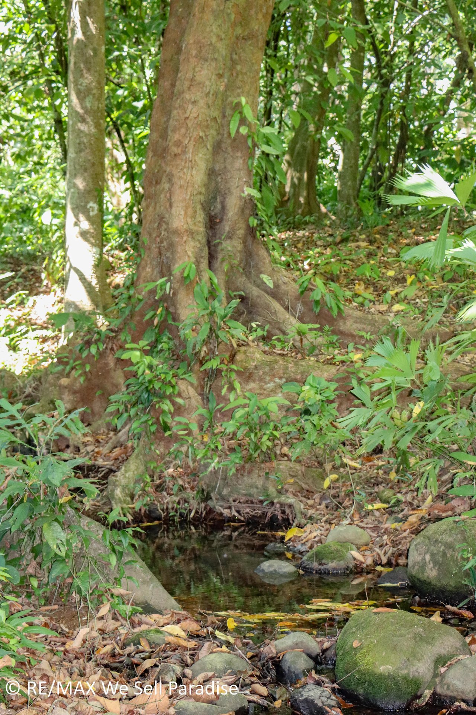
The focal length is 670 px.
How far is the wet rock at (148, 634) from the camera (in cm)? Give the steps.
Edge pixels: (125, 637), (165, 637)
Real span ~ 18.6 cm
Span in the image = 165 - 125 = 40 px
Depth = focal length * real span / span in the image = 670 * 18.6 / 40 = 311.6 cm
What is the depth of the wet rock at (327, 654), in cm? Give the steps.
Edge pixels: (333, 642), (332, 667)
Real span ~ 11.9 cm
Span in the image = sqrt((333 - 332)**2 + (667 - 642)**2) = 25 px
Depth = focal length * real span / span in the image = 670 * 11.9 / 25 = 318.9 cm
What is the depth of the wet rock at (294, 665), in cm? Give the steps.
Edge pixels: (305, 654), (280, 680)
Real span ~ 16.6 cm
Span in the image = sqrt((305 - 280)**2 + (680 - 654)**2) = 36 px
Depth = focal length * real span / span in the image = 670 * 16.6 / 36 = 308.9 cm
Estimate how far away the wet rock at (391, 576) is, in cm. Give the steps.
Edge pixels: (377, 580), (409, 580)
Real span ~ 19.2 cm
Span in the image = 409 - 377 = 32 px
Depth = focal length * real span / span in the image = 670 * 19.2 / 32 = 402.0 cm
